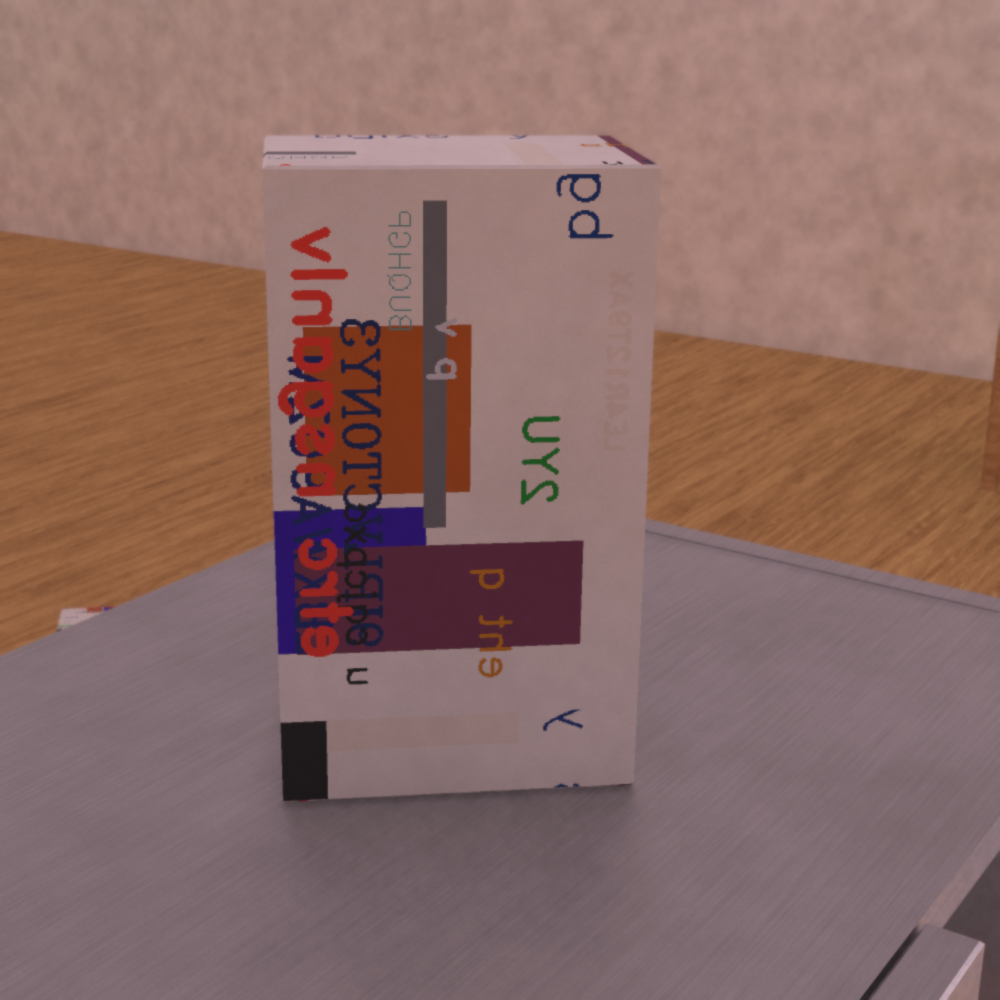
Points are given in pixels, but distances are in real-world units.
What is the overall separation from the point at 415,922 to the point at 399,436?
11.4cm

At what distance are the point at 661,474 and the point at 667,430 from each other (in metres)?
0.27

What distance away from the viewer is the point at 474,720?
424mm

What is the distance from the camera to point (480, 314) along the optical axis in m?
0.39

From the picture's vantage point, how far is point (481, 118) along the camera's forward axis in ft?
12.77

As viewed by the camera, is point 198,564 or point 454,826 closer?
point 454,826

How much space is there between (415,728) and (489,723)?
19 mm

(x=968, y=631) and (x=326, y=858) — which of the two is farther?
(x=968, y=631)

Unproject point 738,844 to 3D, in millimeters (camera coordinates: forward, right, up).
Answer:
(409, 59, -86)

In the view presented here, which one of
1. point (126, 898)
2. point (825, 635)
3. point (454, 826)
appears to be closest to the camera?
point (126, 898)

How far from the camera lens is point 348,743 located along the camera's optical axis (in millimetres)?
422

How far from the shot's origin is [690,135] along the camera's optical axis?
361.1 centimetres

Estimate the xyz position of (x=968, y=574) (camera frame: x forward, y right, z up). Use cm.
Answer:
(234.8, 66.8, -10.6)

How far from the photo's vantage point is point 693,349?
3613 mm

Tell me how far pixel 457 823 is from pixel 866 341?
3.23 metres

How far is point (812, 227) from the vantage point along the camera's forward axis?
3513mm

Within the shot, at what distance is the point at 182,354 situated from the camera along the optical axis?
3.51 metres
